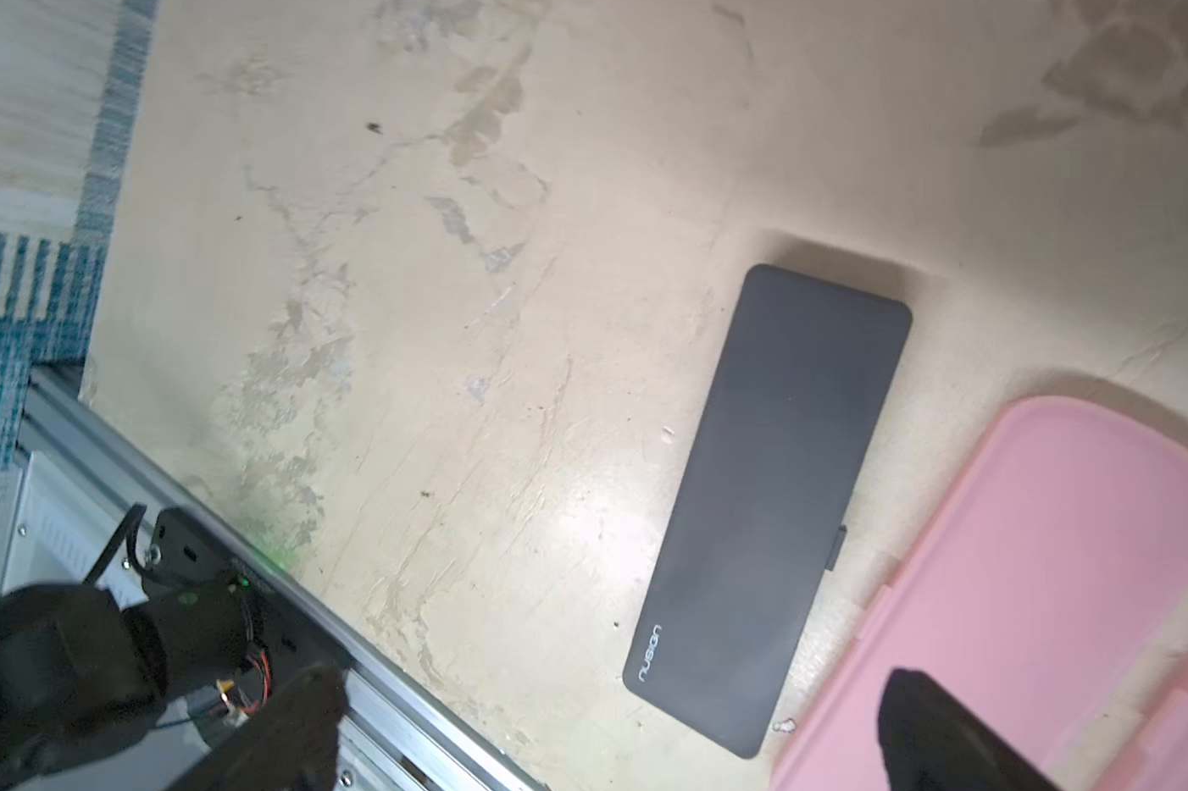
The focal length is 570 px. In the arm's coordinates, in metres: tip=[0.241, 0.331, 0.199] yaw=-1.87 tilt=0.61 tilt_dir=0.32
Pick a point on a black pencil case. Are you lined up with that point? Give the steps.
Black pencil case: pixel (771, 495)
Where the gripper would land if lowered straight down: (759, 517)
Offset right in the picture ≈ 0.005 m
Offset up in the picture ≈ 0.010 m
Picture right, in the arm's axes = (cos(yaw), sin(yaw)) = (cos(-1.87), sin(-1.87)) = (-0.295, -0.956)
Picture up, in the arm's axes = (-sin(yaw), cos(yaw)) = (0.956, -0.295)
Move = offset right * picture right + offset up * picture up = 0.005 * (-0.295, -0.956) + 0.010 * (0.956, -0.295) = (0.008, -0.008) m
New position = tip + move = (0.241, 0.331) + (0.008, -0.008) = (0.249, 0.323) m
Length of the move = sqrt(0.008^2 + (-0.008)^2) = 0.011 m
Lined up (within 0.02 m)? 0.011 < 0.02, so yes
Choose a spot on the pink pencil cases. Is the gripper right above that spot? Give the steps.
Pink pencil cases: pixel (1021, 584)
Where the gripper would land if lowered straight down: (759, 517)
Offset right in the picture ≈ 0.102 m
Offset up in the picture ≈ -0.021 m
Picture right, in the arm's axes = (cos(yaw), sin(yaw)) = (cos(-1.87), sin(-1.87)) = (-0.295, -0.956)
Picture up, in the arm's axes = (-sin(yaw), cos(yaw)) = (0.956, -0.295)
Move = offset right * picture right + offset up * picture up = 0.102 * (-0.295, -0.956) + (-0.021) * (0.956, -0.295) = (-0.050, -0.091) m
New position = tip + move = (0.241, 0.331) + (-0.050, -0.091) = (0.191, 0.240) m
Length of the move = sqrt((-0.050)^2 + (-0.091)^2) = 0.104 m
Lined up (within 0.02 m)? 0.104 >= 0.02, so no
